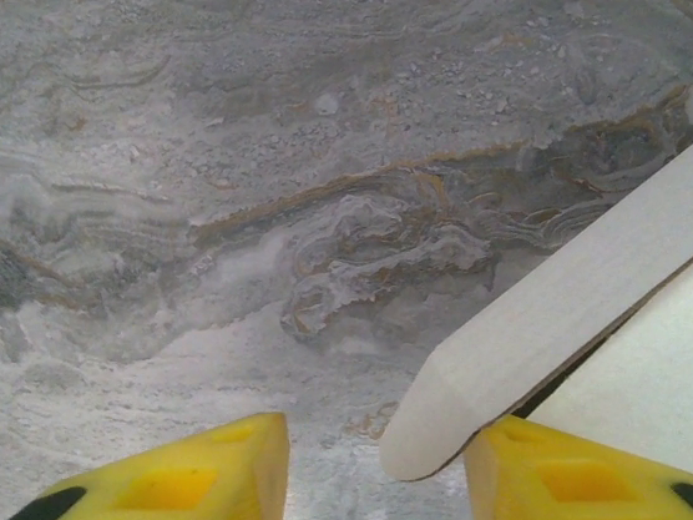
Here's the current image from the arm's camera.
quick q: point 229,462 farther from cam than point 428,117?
no

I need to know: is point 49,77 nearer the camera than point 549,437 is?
no

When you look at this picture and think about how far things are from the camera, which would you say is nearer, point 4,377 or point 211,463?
point 211,463

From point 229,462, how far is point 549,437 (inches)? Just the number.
1.9

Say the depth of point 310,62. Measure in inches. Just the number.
9.1

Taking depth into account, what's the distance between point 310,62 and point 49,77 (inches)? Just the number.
5.0

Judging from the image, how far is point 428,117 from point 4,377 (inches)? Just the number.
9.5

